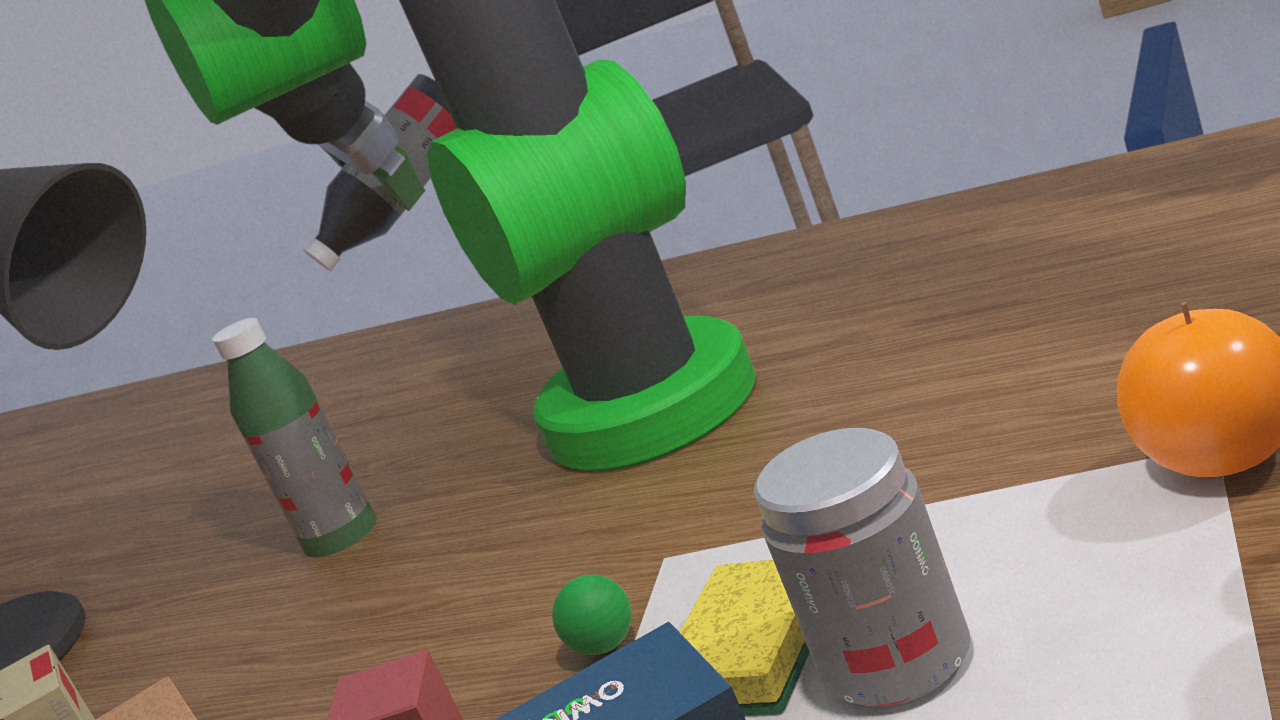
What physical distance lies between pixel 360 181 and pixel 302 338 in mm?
2580

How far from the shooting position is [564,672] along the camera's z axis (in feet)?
2.623

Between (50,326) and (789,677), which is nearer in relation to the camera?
(789,677)

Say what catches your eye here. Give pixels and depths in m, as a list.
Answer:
- jar [862,567]: 0.645 m

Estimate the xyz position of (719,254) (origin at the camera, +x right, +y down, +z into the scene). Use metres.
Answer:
(0.063, -0.084, 1.269)

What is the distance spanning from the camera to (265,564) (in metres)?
1.055

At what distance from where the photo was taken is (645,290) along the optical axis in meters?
0.977

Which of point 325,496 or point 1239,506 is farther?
point 325,496

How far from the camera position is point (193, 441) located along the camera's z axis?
1.337 metres

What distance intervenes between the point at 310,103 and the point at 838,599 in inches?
26.93

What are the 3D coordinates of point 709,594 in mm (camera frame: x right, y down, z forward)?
(33, 112, 765)

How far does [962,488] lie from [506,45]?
1.172 feet

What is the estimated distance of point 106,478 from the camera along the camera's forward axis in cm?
133.4

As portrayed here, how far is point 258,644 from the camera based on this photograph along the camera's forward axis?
0.954m

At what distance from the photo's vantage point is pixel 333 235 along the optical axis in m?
1.350

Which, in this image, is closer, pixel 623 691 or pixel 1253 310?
pixel 623 691

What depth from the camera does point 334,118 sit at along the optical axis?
1219 millimetres

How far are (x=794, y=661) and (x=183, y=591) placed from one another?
511 mm
